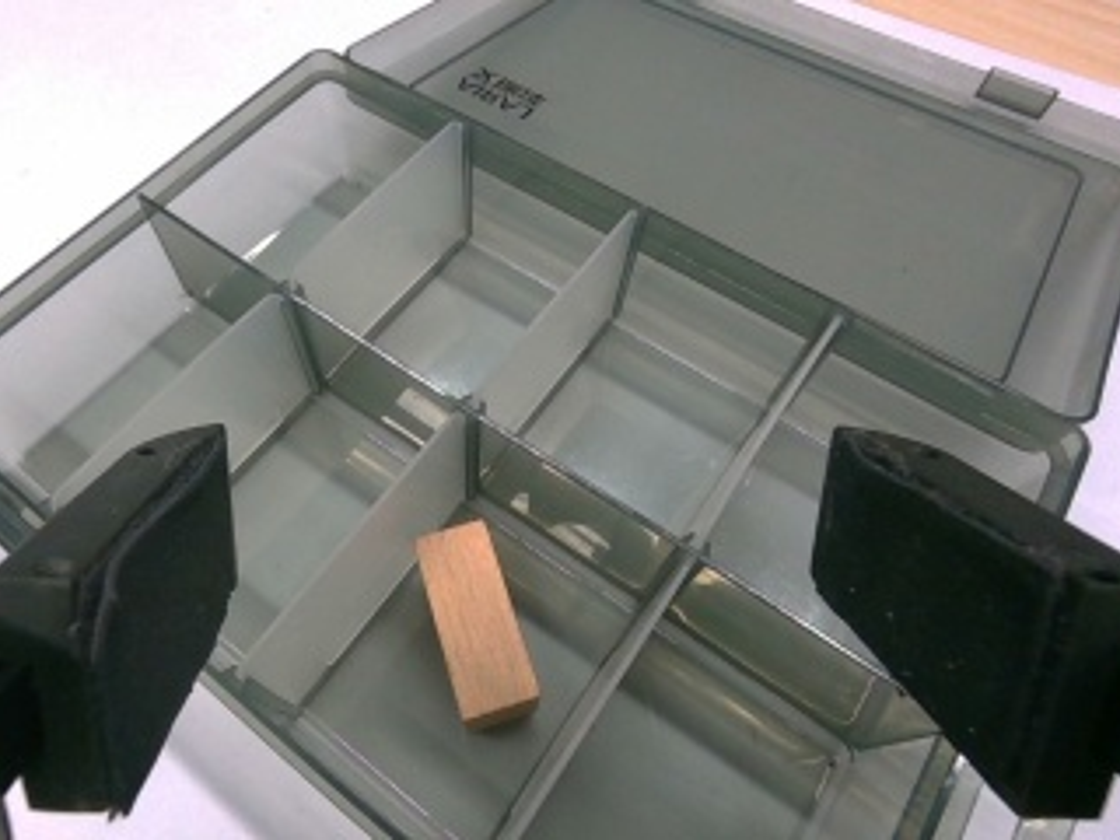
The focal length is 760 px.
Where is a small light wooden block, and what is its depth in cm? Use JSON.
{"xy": [474, 624], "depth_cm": 14.0}
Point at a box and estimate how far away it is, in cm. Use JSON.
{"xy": [383, 211], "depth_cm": 17.5}
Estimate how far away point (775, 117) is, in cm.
23.6
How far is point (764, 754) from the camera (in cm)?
15.2
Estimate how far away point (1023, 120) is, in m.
0.229
